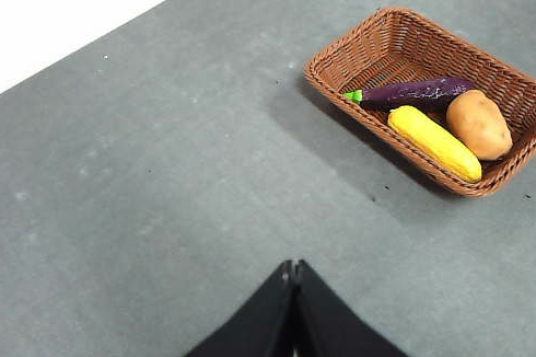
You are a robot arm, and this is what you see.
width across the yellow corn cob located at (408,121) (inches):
1.5
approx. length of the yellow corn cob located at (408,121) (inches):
5.2
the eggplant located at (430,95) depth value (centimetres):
64.7
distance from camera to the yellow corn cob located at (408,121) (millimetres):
609
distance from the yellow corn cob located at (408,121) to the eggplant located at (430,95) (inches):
2.5
